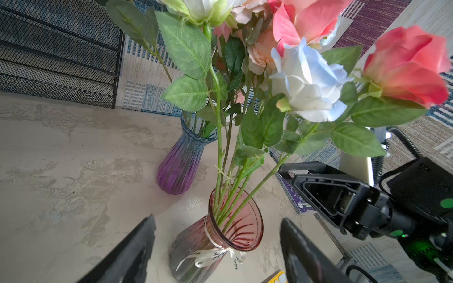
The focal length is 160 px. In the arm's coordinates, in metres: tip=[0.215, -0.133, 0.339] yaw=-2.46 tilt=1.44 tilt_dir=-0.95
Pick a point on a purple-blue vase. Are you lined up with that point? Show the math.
Purple-blue vase: pixel (183, 159)
Spot straight below the gripper: below the image
Offset right in the image ~ 0.004 m
Offset up in the image ~ 0.246 m
Image right, in the arm's axes = (cos(yaw), sin(yaw)) = (cos(-2.46), sin(-2.46)) = (-0.777, -0.630)
Image up, in the arm's axes = (-sin(yaw), cos(yaw)) = (0.630, -0.777)
Move = offset right * image right + offset up * image up = 0.004 * (-0.777, -0.630) + 0.246 * (0.630, -0.777) = (0.152, -0.194) m
New position = tip + move = (0.215, -0.133) + (0.152, -0.194) = (0.367, -0.327) m
Length of the move = sqrt(0.152**2 + (-0.194)**2) = 0.246 m
Lined up (within 0.02 m)? 0.246 >= 0.02, so no
